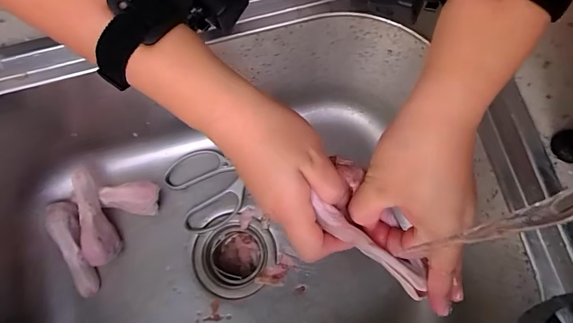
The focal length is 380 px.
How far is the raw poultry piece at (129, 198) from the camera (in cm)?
50.8
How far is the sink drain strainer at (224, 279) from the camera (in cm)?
53.2
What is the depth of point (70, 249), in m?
0.469
